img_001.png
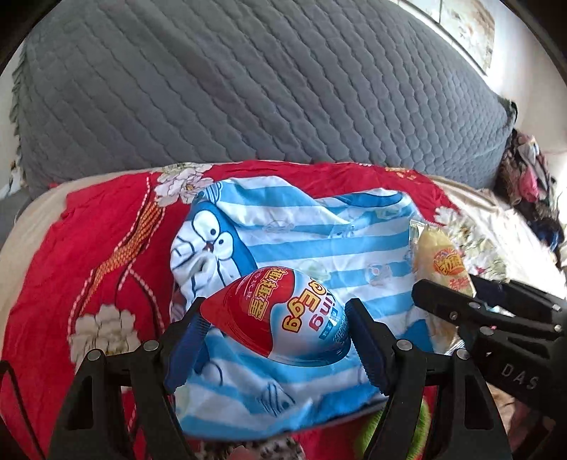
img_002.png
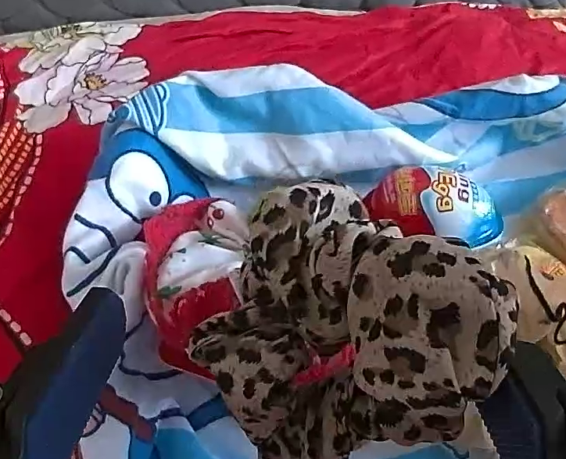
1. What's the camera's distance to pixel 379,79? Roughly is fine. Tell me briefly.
It's about 325 millimetres away.
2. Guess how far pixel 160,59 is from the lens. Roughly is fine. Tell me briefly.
Pixel 160,59 sits about 328 millimetres away.
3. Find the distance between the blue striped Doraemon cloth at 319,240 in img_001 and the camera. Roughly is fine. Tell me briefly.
Approximately 259 millimetres.
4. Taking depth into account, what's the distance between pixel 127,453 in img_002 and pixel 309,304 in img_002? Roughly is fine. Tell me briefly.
Just about 98 millimetres.
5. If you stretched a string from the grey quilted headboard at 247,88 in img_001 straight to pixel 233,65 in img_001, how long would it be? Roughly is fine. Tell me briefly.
It comes to 59 millimetres.
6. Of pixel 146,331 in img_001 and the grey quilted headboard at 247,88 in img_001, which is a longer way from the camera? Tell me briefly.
the grey quilted headboard at 247,88 in img_001
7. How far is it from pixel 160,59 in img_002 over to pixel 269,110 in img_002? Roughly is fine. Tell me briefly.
Roughly 151 millimetres in a straight line.
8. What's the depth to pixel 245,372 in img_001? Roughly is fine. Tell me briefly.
I'd estimate 148 millimetres.
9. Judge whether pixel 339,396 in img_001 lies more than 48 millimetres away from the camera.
Yes.
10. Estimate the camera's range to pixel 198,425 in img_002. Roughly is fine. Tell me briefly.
It's roughly 187 millimetres from the lens.
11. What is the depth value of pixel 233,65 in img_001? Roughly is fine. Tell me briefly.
314 millimetres from the camera.
